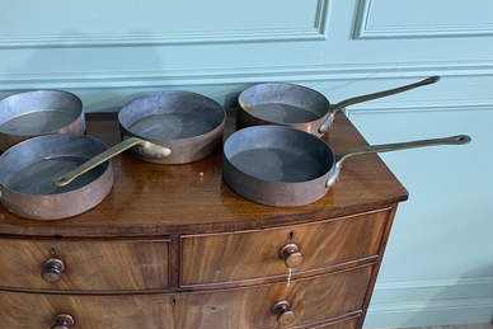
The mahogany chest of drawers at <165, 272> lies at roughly 151 centimetres from the camera.
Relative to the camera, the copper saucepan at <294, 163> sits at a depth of 159 centimetres.
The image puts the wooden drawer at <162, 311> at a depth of 156 centimetres.
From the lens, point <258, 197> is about 148 centimetres away.
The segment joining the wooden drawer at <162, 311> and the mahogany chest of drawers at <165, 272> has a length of 11 centimetres.
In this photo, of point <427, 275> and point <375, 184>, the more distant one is point <427, 275>.
